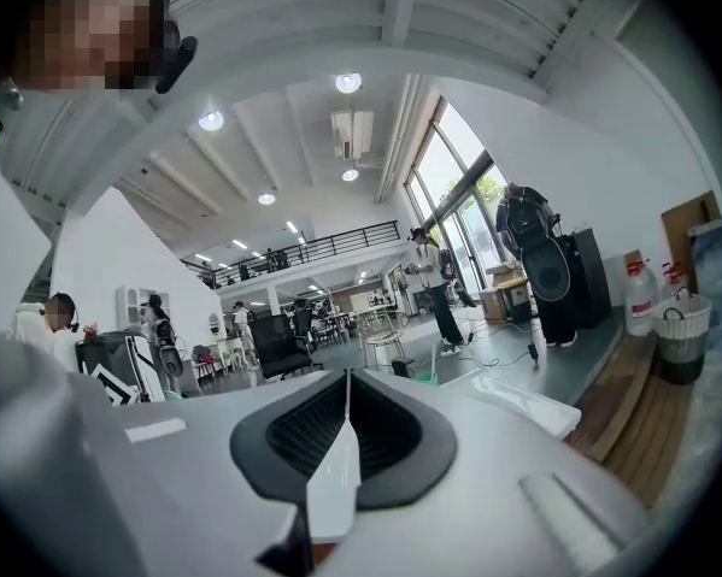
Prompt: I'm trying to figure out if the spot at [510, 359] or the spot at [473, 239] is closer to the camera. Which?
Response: The spot at [510, 359]

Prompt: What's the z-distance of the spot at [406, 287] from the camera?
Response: Roughly 5.91 m

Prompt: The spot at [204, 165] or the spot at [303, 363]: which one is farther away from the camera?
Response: The spot at [204, 165]

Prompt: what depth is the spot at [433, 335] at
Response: Roughly 2.90 m

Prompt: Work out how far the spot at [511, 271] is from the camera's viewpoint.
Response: Roughly 2.39 m

